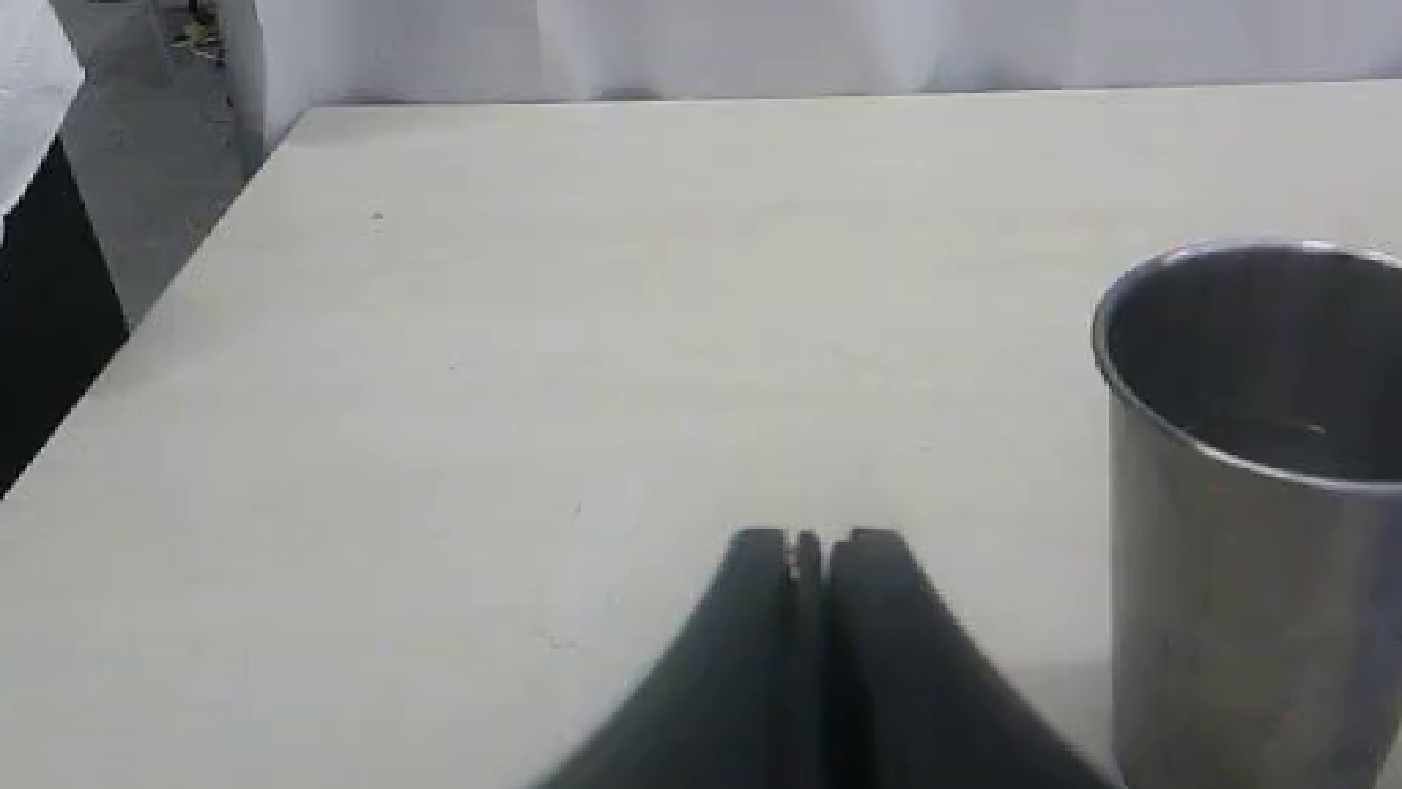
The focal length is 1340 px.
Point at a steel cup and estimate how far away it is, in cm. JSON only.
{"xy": [1315, 530], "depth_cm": 24.4}
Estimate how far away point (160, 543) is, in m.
0.412
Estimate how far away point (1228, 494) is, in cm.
24.7
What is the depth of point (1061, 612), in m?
0.378
